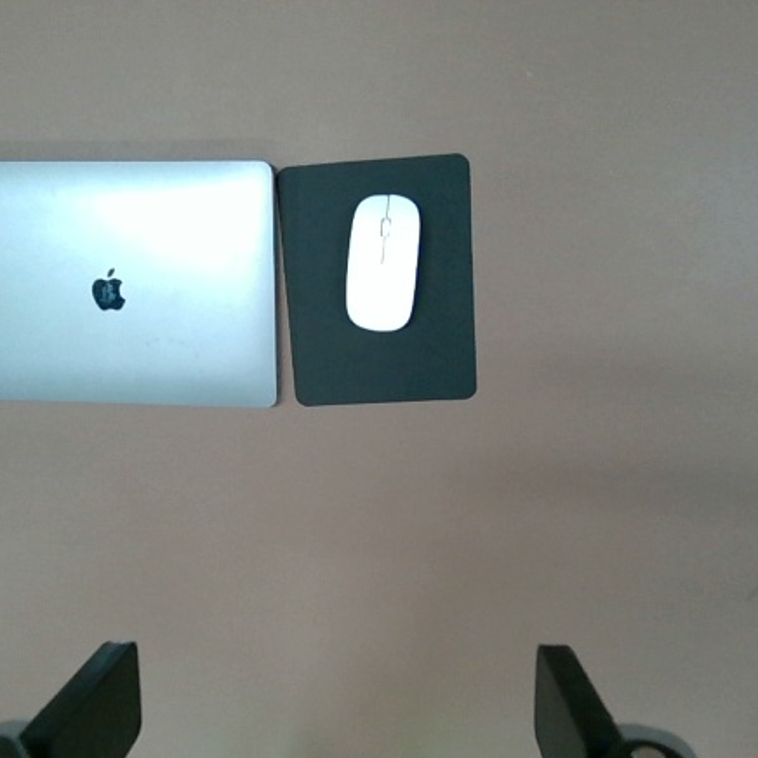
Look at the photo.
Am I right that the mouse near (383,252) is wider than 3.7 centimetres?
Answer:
yes
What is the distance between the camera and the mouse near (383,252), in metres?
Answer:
approximately 0.571 metres
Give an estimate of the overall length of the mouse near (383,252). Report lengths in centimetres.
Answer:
approximately 11.3 centimetres
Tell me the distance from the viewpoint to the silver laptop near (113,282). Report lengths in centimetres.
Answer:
approximately 59.7 centimetres
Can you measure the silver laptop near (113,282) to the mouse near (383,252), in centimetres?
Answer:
approximately 24.2 centimetres
